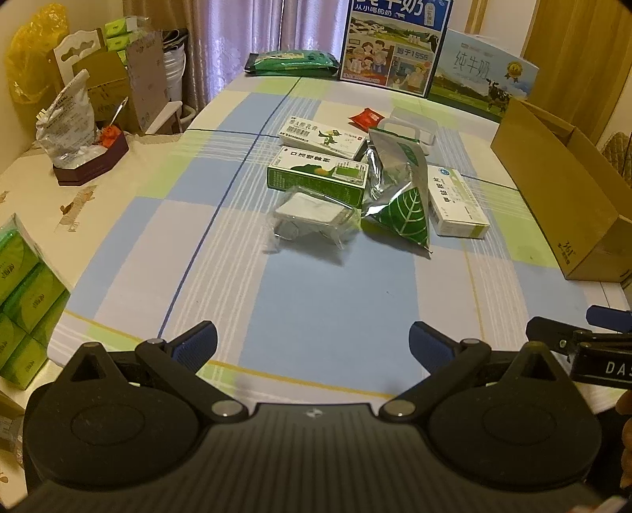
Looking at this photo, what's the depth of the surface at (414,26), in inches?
Around 19.0 in.

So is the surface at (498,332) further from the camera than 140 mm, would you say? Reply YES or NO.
YES.

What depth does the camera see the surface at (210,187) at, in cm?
Around 33.9 cm.

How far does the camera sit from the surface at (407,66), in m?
Around 0.565 m.

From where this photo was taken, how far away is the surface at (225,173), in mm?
Around 360 mm.

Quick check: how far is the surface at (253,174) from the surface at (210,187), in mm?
Around 58 mm.

